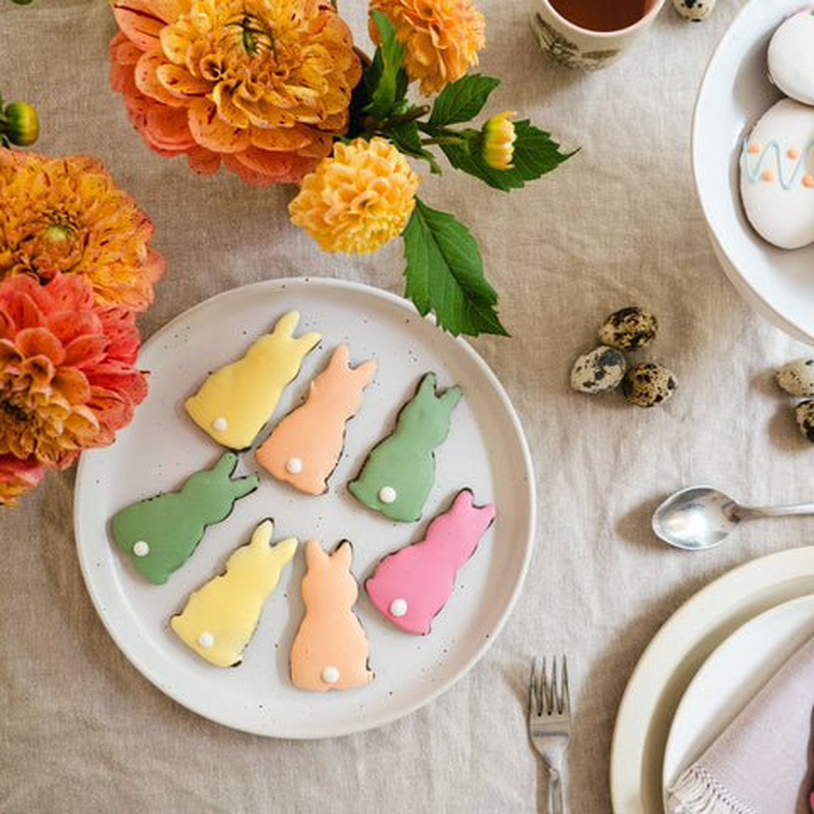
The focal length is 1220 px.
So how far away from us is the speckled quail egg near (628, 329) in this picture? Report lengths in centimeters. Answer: 70.5 centimeters
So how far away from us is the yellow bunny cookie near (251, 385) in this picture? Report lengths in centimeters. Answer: 69.3 centimeters
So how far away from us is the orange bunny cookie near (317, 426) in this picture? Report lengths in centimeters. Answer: 69.6 centimeters
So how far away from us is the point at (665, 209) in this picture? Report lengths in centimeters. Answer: 72.7 centimeters
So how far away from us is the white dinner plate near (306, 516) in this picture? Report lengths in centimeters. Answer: 70.8 centimeters
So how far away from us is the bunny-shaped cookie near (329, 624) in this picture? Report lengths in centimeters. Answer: 69.6 centimeters
